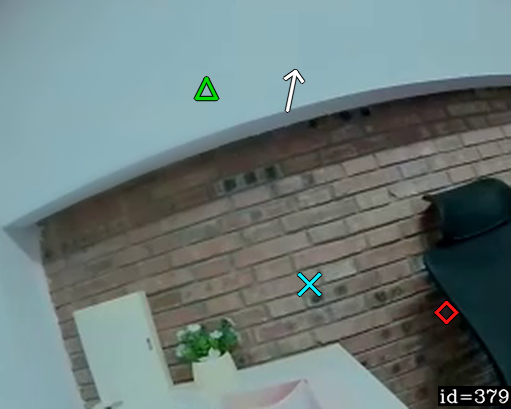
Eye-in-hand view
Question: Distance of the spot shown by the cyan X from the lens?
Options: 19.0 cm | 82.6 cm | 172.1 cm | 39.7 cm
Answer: 82.6 cm

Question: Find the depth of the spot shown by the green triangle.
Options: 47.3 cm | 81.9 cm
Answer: 81.9 cm

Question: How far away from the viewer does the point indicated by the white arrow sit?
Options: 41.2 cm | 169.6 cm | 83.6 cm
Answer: 83.6 cm

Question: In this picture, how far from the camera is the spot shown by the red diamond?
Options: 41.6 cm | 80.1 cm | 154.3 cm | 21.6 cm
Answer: 80.1 cm

